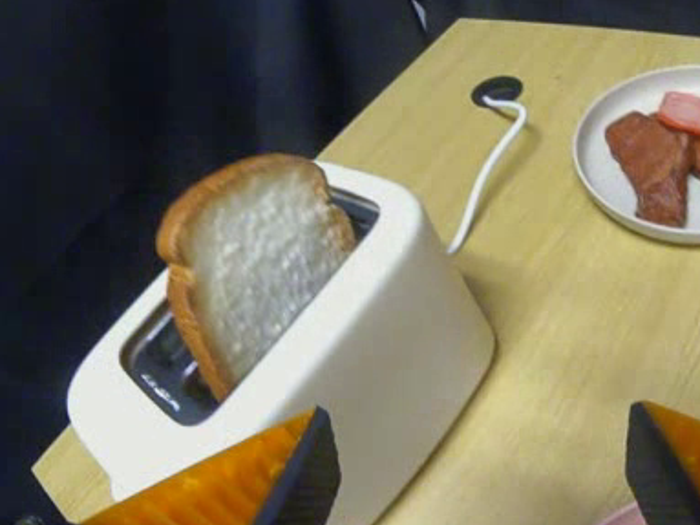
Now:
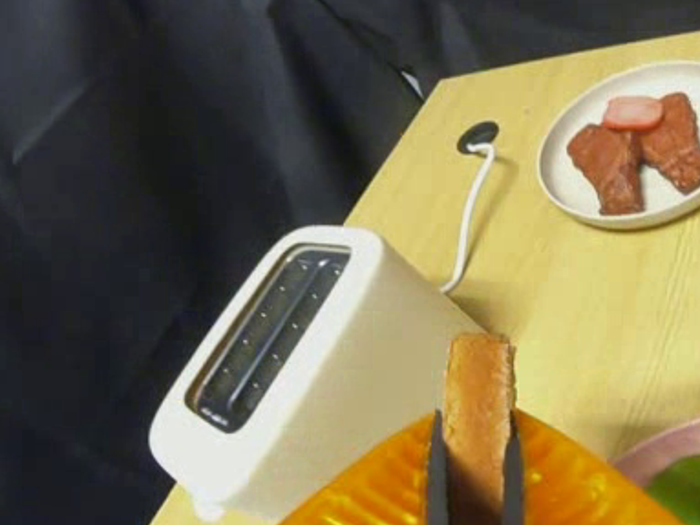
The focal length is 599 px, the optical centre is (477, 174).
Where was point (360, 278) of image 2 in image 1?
[392, 242]
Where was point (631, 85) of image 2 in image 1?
[688, 82]
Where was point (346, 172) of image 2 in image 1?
[326, 87]
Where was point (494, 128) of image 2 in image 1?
[517, 87]
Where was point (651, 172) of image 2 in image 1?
[698, 185]
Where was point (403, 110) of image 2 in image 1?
[403, 38]
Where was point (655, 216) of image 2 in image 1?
[699, 235]
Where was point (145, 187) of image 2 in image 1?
[103, 68]
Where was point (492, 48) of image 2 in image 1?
out of view
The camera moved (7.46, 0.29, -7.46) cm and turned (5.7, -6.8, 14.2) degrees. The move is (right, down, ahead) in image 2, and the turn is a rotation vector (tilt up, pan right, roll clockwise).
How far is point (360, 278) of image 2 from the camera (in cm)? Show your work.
Same point in image 1: (392, 242)
Lens distortion: too large to triangulate
Depth by eye ≈ 32.7 cm
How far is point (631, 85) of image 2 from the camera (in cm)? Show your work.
Same point in image 1: (688, 82)
Lens distortion: too large to triangulate
Depth by eye ≈ 58.0 cm
